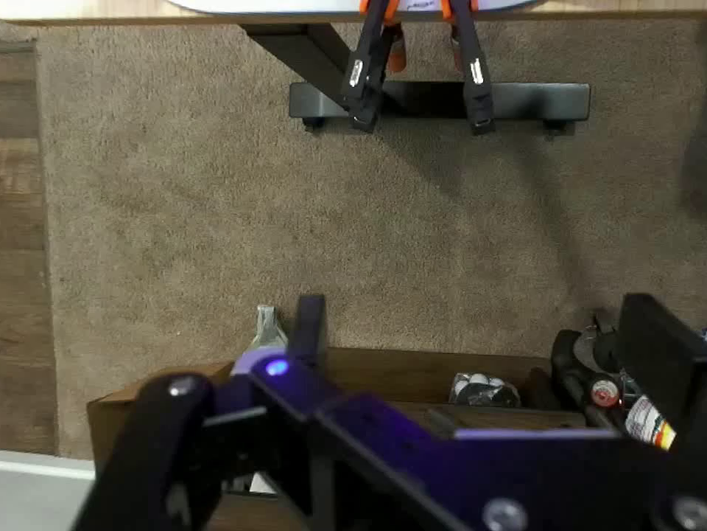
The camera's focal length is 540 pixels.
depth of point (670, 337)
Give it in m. 0.13
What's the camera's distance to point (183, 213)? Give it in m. 1.43
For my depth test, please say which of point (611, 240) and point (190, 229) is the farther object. point (190, 229)
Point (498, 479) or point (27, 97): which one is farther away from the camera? point (27, 97)
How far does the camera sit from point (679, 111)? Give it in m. 1.16
